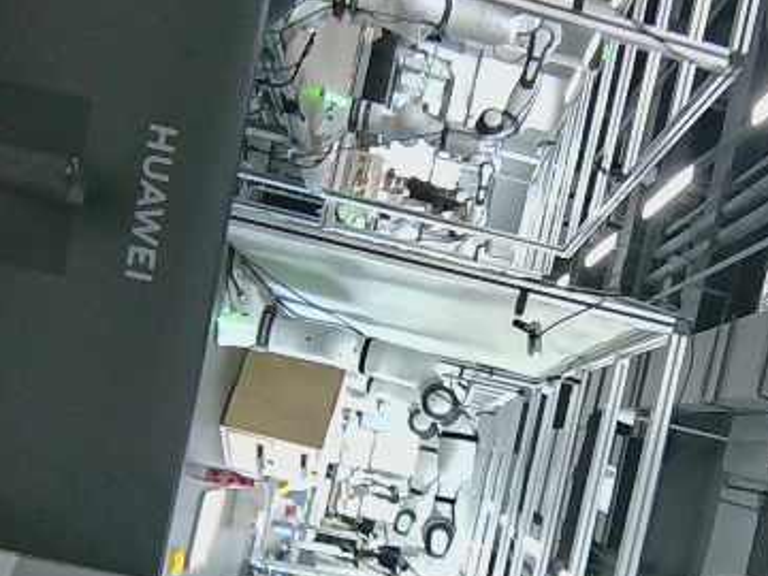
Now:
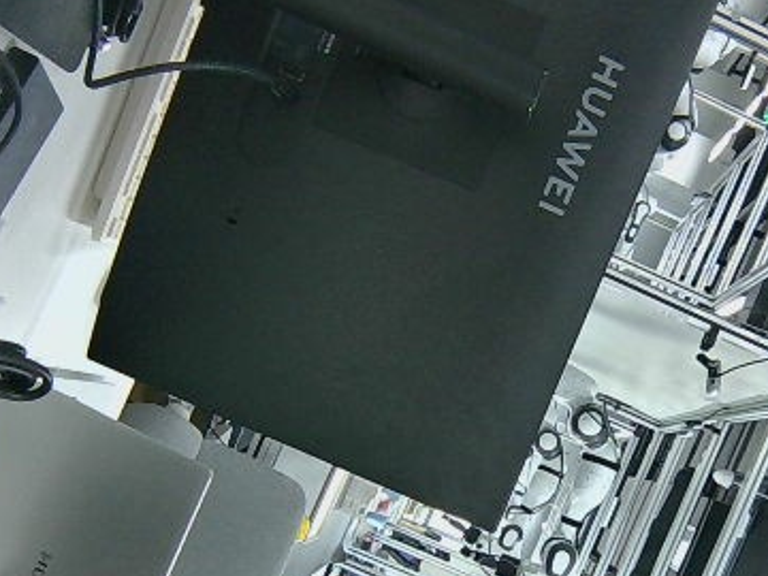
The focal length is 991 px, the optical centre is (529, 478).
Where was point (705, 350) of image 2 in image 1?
[519, 315]
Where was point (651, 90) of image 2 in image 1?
[211, 146]
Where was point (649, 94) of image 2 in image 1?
[210, 151]
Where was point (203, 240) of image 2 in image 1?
out of view
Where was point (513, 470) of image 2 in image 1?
[161, 524]
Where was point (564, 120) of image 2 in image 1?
[131, 192]
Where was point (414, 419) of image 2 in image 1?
[58, 495]
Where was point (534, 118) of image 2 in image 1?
[94, 198]
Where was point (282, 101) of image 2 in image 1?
out of view
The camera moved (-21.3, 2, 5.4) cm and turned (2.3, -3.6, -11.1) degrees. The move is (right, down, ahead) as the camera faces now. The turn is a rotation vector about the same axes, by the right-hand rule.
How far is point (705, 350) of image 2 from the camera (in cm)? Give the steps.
In image 1: (519, 315)
Lens distortion: small
With the camera's turn undone = (519, 315) rotated by (-2.3, 3.6, 11.1) degrees = (608, 362)
Parallax in x = 608 - 705 = -97 px
Pixels from centre = 608 - 529 = 79 px
Depth = (focal length × move right - pixels from centre × move ahead) / parallax = (991 × (-21.3) - 79 × 5.4) / (-97) = (-21108.3 - 426.6) / (-97) = -21534.9 / (-97) = 222.0 cm
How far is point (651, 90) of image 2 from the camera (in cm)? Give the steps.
In image 1: (211, 146)
Lens distortion: small
With the camera's turn undone = (211, 146) rotated by (-2.3, 3.6, 11.1) degrees = (345, 147)
Parallax in x = 345 - 651 = -306 px
Pixels from centre = 345 - 529 = -184 px
Depth = (focal length × move right - pixels from centre × move ahead) / parallax = (991 × (-21.3) - (-184) × 5.4) / (-306) = (-21108.3 - (-993.6)) / (-306) = -20114.7 / (-306) = 65.7 cm
